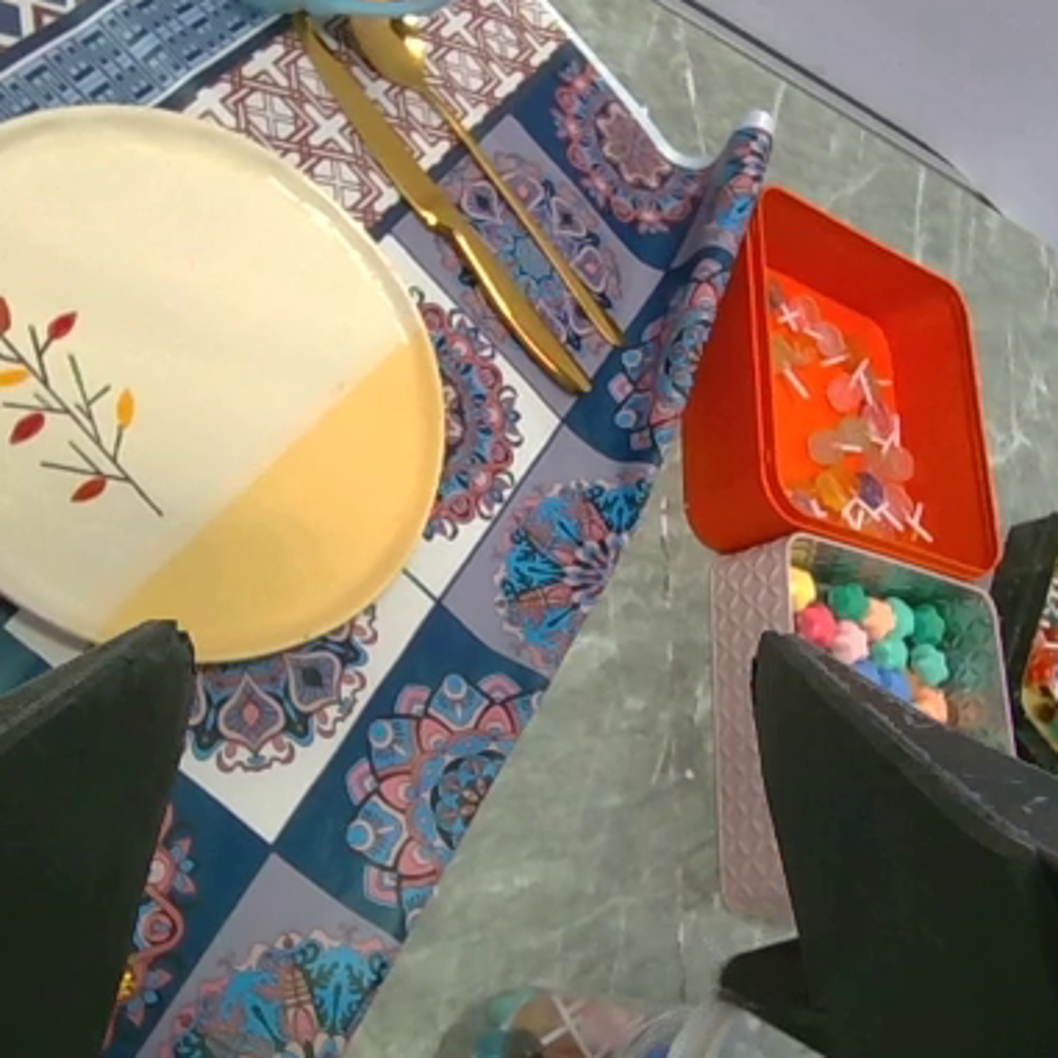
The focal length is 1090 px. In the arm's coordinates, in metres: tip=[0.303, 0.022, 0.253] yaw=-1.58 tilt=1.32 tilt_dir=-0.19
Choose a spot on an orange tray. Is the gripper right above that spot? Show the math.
Orange tray: at (759, 415)
Spot straight below the gripper: (48, 817)
Offset right in the picture ≈ 0.277 m
Offset up in the picture ≈ 0.204 m
Picture right, in the arm's axes = (cos(yaw), sin(yaw)) = (cos(-1.58), sin(-1.58)) = (-0.009, -1.000)
Picture up, in the arm's axes = (-sin(yaw), cos(yaw)) = (1.000, -0.009)
Move = offset right · picture right + offset up · picture up = 0.277 · (-0.009, -1.000) + 0.204 · (1.000, -0.009) = (0.202, -0.279) m
New position = tip + move = (0.303, 0.022) + (0.202, -0.279) = (0.505, -0.257) m
Distance to move = √(0.202² + (-0.279)²) = 0.344 m
Lined up (within 0.02 m)? 0.344 ≥ 0.02, so no
